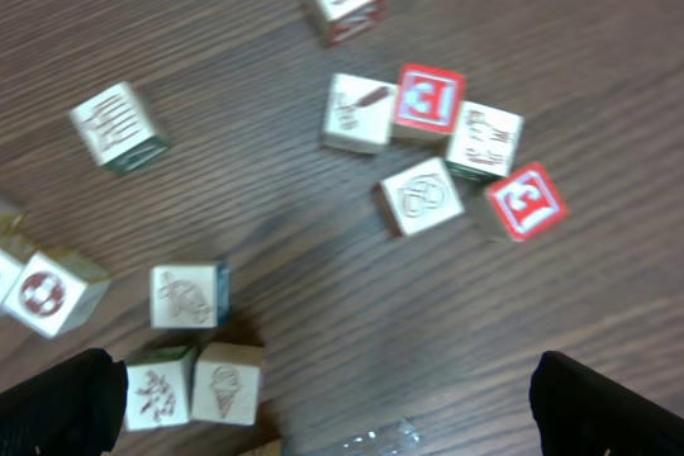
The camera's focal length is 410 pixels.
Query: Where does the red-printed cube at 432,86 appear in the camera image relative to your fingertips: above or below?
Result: Above.
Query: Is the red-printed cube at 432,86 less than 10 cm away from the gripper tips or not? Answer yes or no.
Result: No.
